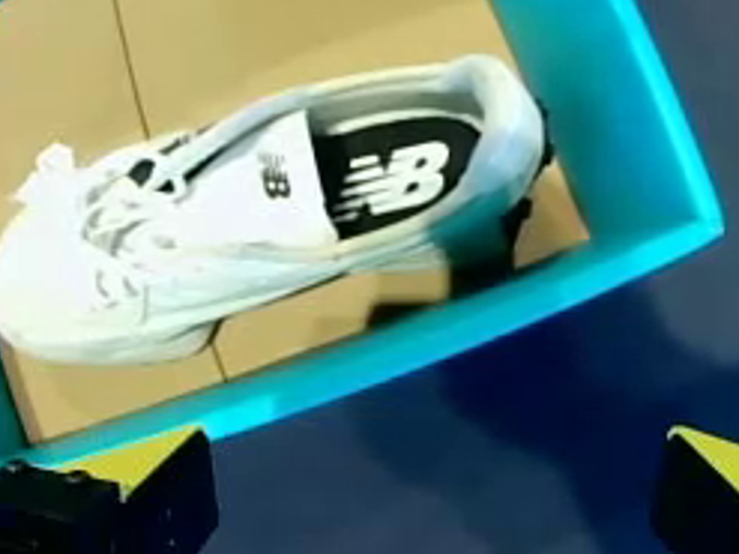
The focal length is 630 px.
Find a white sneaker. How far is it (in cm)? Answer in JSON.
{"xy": [121, 259], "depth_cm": 23.8}
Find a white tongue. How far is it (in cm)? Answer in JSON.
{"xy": [261, 193], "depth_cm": 23.0}
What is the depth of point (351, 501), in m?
0.316
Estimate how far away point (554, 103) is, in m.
0.307
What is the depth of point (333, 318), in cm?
32.2
